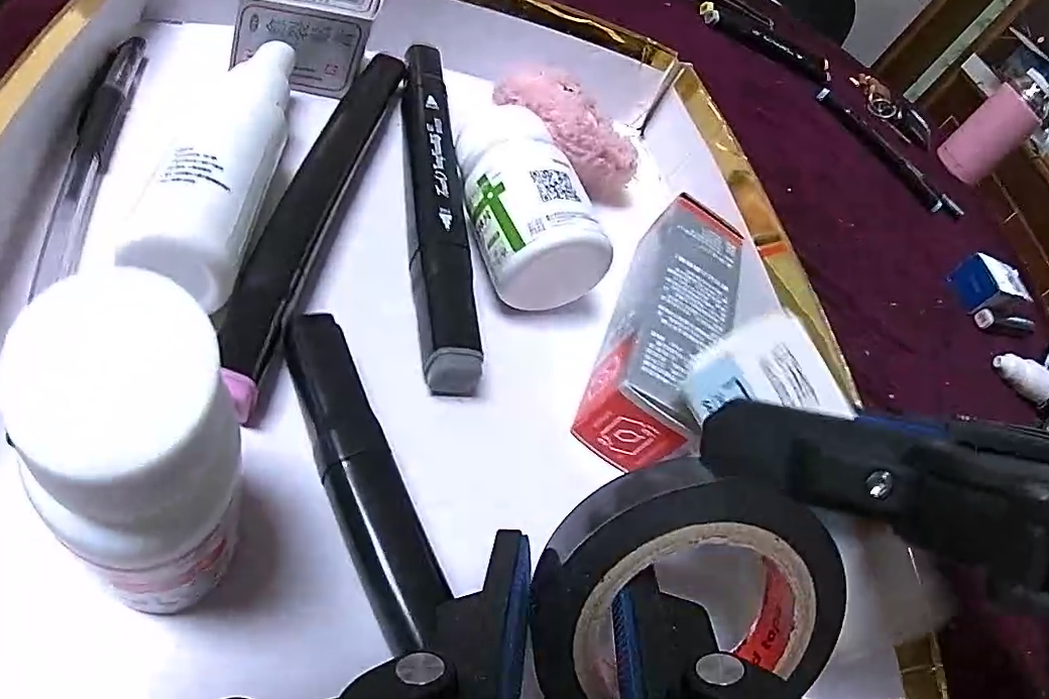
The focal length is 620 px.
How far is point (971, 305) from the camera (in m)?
0.379
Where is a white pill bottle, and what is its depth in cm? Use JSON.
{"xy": [544, 242], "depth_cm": 15.1}
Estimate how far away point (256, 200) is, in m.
0.126
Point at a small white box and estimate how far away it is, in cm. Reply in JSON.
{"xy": [320, 10], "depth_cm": 15.3}
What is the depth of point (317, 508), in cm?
11.8
